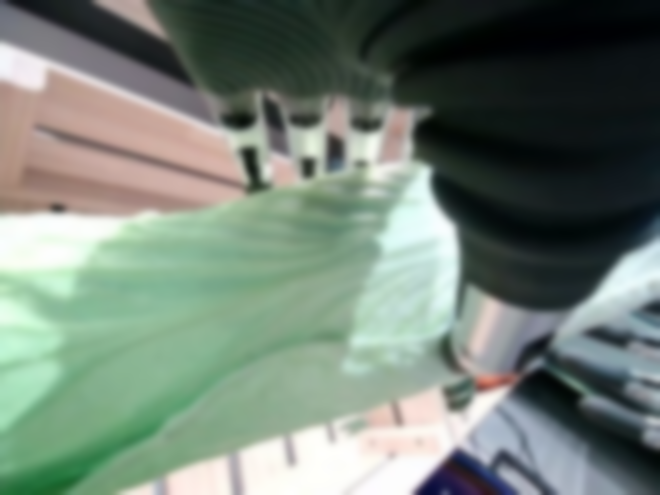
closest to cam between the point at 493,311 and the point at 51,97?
Of the point at 493,311 and the point at 51,97, the lower depth value goes to the point at 493,311.
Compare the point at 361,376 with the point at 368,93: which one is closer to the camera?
Of the point at 361,376 and the point at 368,93, the shallower in depth is the point at 368,93.
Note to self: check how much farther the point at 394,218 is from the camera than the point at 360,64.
The point at 394,218 is more remote from the camera than the point at 360,64 by 2.8in.
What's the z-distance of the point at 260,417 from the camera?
The point at 260,417 is at a depth of 3.8in.
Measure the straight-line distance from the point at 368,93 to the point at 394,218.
Measured point to point, the point at 368,93 and the point at 394,218 are 2.2in apart.
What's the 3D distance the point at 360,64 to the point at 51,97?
The point at 360,64 and the point at 51,97 are 10.6in apart.
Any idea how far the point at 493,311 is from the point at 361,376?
The actual distance between the point at 493,311 and the point at 361,376 is close to 1.9in.
